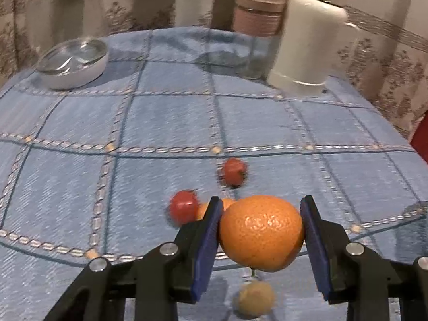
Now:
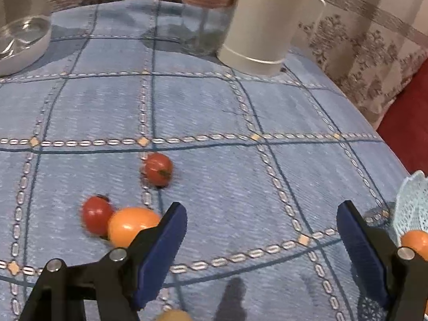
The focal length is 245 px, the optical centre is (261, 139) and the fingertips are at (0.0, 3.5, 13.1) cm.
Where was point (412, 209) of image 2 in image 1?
out of view
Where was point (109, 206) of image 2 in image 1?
[196, 201]
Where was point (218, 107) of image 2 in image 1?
[276, 123]
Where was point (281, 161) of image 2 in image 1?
[333, 166]
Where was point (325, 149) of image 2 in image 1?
[367, 158]
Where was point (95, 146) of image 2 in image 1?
[172, 152]
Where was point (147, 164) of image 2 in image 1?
[224, 167]
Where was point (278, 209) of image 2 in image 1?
[334, 204]
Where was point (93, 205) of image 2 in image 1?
[183, 199]
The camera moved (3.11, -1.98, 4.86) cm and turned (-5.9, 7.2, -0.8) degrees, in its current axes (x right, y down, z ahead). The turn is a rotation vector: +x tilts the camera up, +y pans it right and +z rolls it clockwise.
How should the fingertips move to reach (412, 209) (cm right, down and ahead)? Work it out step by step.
Same point in image 1: out of view, so can't triangulate
Depth ≈ 25.4 cm
Right of the camera ≈ 18.8 cm
Down from the camera ≈ 8.8 cm
From the fingertips = (right, down, depth) - fingertips = (18.8, 8.8, 25.4) - (0.0, 3.5, 13.1) = (18.8, 5.3, 12.3) cm
Would closing now pinch that exact spot? no
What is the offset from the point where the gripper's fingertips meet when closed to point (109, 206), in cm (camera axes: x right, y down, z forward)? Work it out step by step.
Same point in image 1: (196, 201)
Lens distortion: too large to triangulate
Depth ≈ 15.1 cm
Right of the camera ≈ -11.2 cm
Down from the camera ≈ 5.0 cm
From the fingertips = (right, down, depth) - fingertips = (-11.2, 5.0, 15.1) - (0.0, 3.5, 13.1) = (-11.2, 1.5, 2.0) cm
Would closing now pinch that exact spot? no
